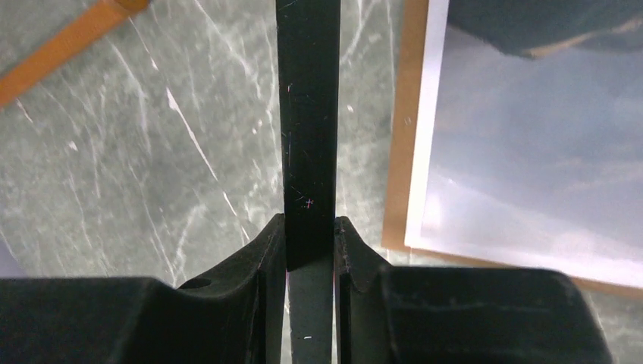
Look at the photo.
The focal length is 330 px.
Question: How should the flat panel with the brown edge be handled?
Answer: Lift it gently by its edges.

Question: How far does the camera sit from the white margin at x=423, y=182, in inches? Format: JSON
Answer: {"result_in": 10.2}

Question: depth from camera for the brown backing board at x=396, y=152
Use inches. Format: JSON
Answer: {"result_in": 10.1}

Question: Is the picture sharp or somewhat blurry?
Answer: The picture is somewhat soft and blurry, though the main shapes are still clear.

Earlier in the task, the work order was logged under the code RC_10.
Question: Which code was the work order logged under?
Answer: RC_10

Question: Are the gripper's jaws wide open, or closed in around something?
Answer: The jaws are closed in around a long black bar.

